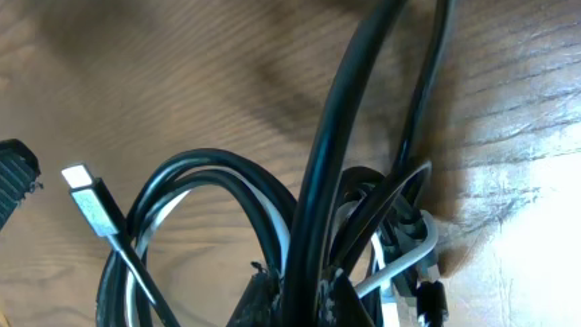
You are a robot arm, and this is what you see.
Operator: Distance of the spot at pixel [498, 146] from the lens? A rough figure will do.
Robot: 0.15 meters or so.
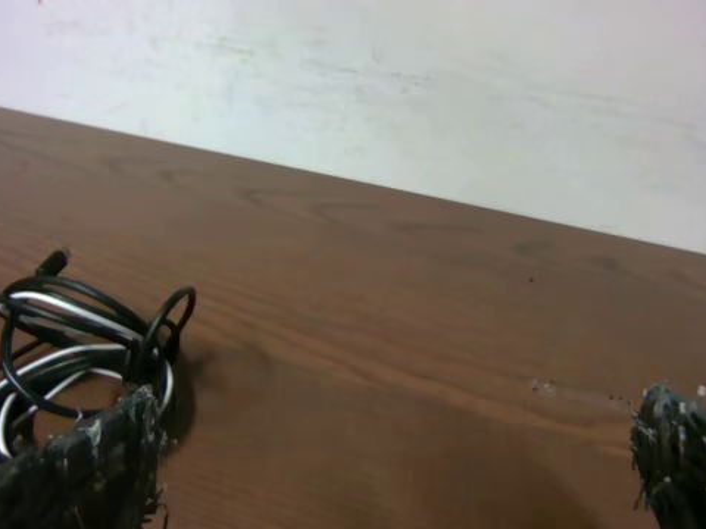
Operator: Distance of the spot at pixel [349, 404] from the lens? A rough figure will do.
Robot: 0.31 meters or so.
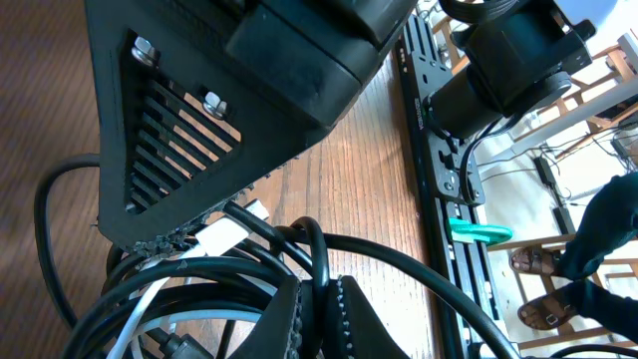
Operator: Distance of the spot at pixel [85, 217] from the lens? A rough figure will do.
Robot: 0.19 meters or so.
